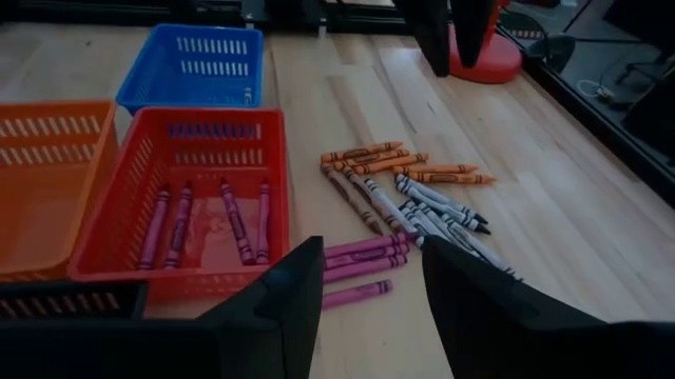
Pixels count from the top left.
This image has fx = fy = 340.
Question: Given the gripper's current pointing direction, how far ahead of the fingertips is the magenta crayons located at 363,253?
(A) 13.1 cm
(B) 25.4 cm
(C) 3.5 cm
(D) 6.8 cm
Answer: A

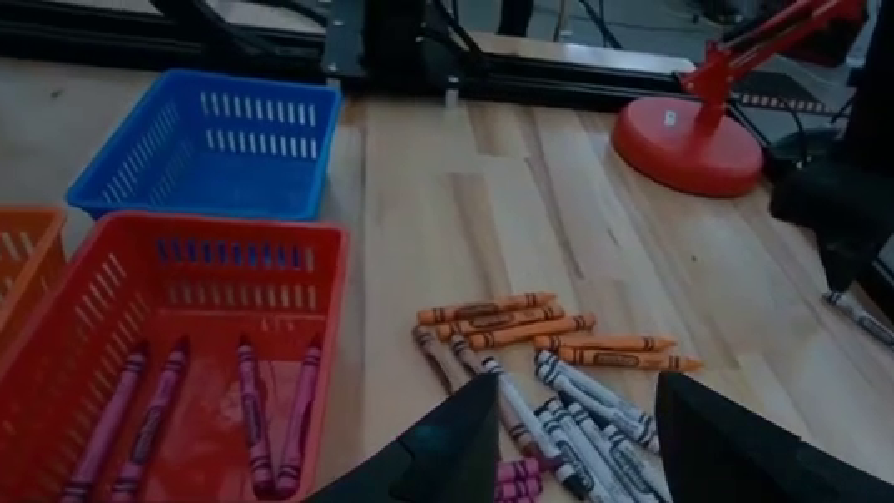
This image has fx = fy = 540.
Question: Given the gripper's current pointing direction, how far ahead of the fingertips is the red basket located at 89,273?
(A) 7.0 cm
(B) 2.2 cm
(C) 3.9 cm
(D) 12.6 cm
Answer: D

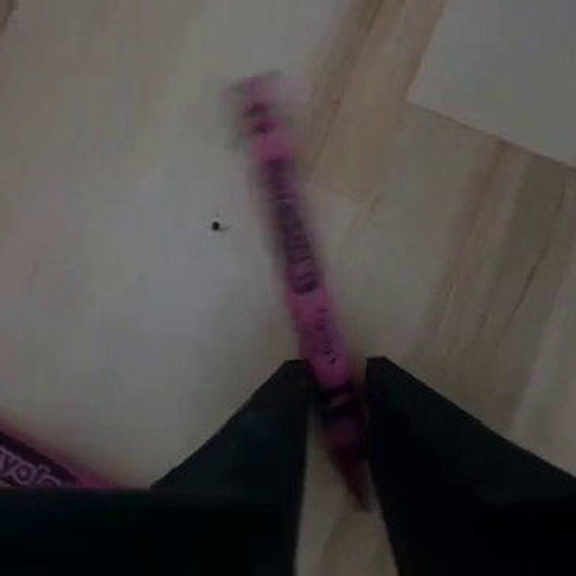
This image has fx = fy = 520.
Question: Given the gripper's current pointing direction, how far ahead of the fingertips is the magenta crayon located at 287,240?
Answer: 0.8 cm

